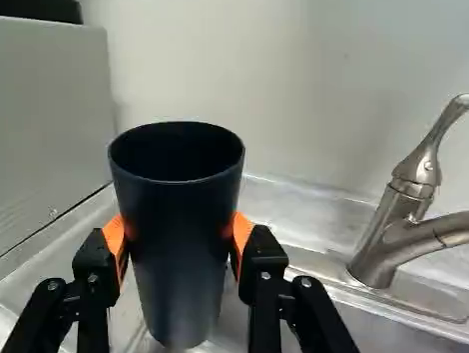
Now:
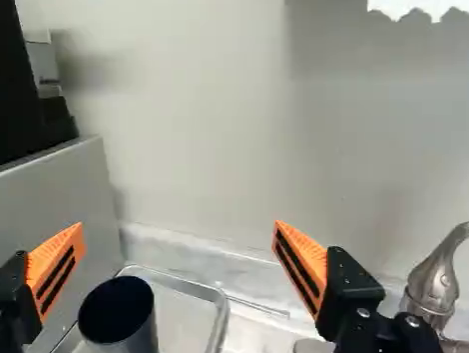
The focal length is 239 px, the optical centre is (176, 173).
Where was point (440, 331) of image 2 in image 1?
[418, 217]
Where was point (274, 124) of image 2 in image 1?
[283, 26]
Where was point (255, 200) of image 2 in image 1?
[254, 113]
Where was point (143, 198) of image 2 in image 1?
[142, 113]
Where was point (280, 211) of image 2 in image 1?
[277, 125]
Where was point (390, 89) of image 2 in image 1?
out of view
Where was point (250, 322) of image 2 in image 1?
hidden
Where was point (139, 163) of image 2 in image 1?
[141, 73]
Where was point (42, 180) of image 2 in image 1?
[44, 45]
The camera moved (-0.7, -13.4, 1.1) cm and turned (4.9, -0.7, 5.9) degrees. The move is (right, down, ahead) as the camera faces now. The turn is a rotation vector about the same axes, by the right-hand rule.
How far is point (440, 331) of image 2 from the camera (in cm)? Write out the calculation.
In image 1: (418, 217)
Lens distortion: too large to triangulate
Estimated depth ≈ 25.7 cm
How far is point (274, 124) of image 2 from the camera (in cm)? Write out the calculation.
In image 1: (283, 26)
Lens distortion: small
Corrected for the turn = (283, 26) rotated by (-4.9, 0.7, -5.9) degrees = (267, 42)
Disparity in y = 42 - 124 = -82 px
Pixels from centre = 42 - 173 = -131 px
Depth = (focal length × move down - pixels from centre × move ahead) / disparity = (239 × (-13.4) - (-131) × 1.1) / (-82) = (-3202.6 - (-144.1)) / (-82) = -3058.5 / (-82) = 37.3 cm
